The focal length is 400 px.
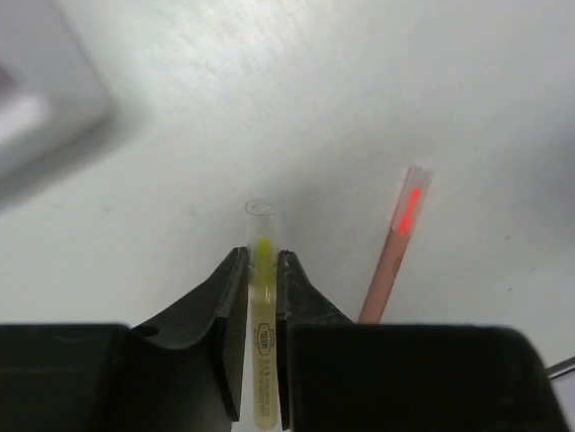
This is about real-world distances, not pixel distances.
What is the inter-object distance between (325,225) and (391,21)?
0.375 feet

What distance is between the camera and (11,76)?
199mm

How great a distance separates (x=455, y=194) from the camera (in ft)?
0.757

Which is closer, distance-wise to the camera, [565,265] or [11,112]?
[11,112]

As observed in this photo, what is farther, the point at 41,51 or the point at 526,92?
the point at 526,92

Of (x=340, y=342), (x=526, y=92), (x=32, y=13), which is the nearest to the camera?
(x=340, y=342)

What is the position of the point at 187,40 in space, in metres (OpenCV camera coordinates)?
(-0.052, -0.090, 0.202)

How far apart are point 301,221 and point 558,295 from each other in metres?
0.171

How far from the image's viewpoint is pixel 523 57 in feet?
0.697

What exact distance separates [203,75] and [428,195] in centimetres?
14.2

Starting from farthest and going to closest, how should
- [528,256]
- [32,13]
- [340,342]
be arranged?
[528,256] → [32,13] → [340,342]

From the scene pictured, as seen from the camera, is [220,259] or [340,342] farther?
[220,259]

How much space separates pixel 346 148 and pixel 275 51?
0.064m

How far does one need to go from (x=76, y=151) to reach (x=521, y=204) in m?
0.256

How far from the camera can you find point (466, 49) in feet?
0.689

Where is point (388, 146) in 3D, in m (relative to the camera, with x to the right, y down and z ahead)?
(0.056, -0.039, 0.222)

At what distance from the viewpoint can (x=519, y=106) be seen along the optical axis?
21.9cm

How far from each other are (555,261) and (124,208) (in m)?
0.261

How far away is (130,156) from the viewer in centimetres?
21.6

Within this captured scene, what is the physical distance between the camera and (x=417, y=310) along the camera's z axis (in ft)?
0.819

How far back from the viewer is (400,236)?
0.762ft

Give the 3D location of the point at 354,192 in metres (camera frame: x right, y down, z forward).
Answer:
(0.038, -0.014, 0.228)

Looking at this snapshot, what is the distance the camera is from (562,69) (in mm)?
215
